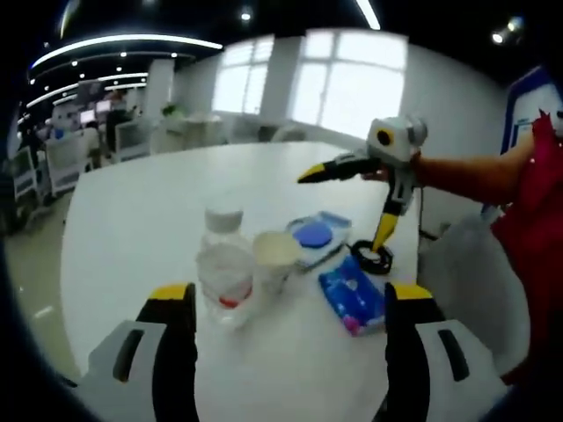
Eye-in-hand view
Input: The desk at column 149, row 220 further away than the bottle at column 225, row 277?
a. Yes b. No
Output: a
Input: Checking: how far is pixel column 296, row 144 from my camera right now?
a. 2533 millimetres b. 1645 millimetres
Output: b
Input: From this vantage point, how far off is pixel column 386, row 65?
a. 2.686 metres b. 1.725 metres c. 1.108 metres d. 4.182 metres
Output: b
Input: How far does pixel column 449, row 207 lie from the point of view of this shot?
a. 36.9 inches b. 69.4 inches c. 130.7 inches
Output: b
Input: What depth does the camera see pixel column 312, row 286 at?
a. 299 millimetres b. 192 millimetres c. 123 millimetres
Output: a
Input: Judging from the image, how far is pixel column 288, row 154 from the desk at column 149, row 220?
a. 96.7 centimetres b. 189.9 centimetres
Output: a
